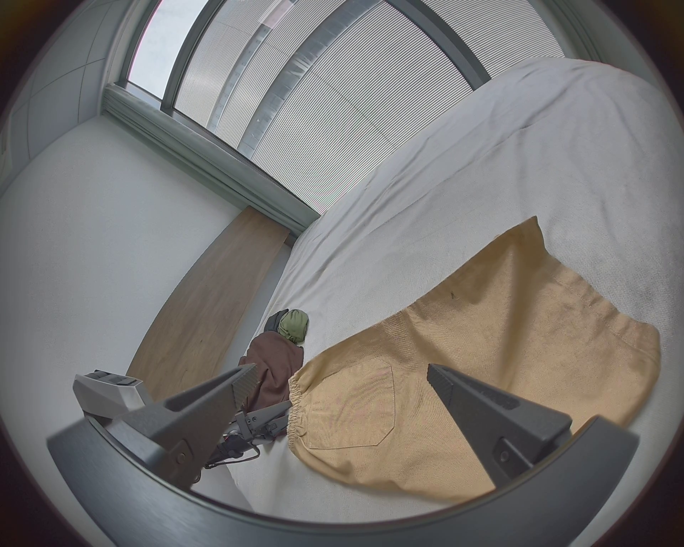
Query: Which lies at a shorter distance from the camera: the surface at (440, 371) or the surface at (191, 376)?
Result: The surface at (440, 371).
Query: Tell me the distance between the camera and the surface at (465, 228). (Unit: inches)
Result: 10.5 inches.
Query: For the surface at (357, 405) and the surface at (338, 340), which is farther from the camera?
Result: The surface at (338, 340).
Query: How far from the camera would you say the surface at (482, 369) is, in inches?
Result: 5.6 inches.
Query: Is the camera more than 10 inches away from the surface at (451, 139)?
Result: Yes.
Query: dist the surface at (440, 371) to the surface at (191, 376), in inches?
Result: 39.4 inches.
